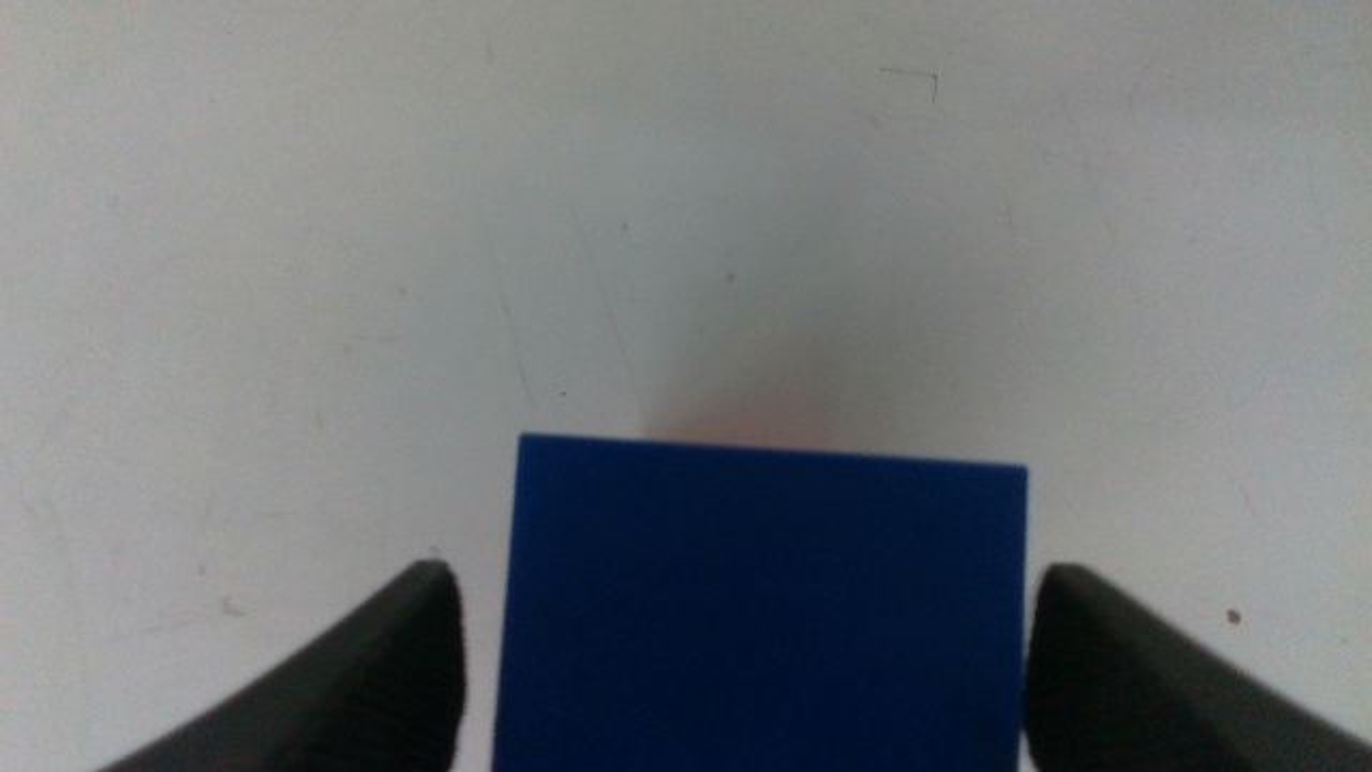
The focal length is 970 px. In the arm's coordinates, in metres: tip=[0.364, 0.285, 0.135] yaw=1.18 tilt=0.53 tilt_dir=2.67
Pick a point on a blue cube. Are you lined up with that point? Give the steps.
Blue cube: pixel (762, 612)
Going straight down, the gripper lands at: (731, 652)
Gap right in the image ≈ 0.003 m
Gap up in the image ≈ 0.006 m
Image right, in the arm's axes = (cos(yaw), sin(yaw)) = (cos(1.18), sin(1.18)) = (0.381, 0.925)
Image up, in the arm's axes = (-sin(yaw), cos(yaw)) = (-0.925, 0.381)
Move = gap right · image right + gap up · image up = 0.003 · (0.381, 0.925) + 0.006 · (-0.925, 0.381) = (-0.004, 0.005) m
Goal = tip + move = (0.364, 0.285) + (-0.004, 0.005) = (0.360, 0.290) m
Distance to move = √((-0.004)² + 0.005²) = 0.006 m
Lined up (within 0.02 m)? 0.006 < 0.02, so yes
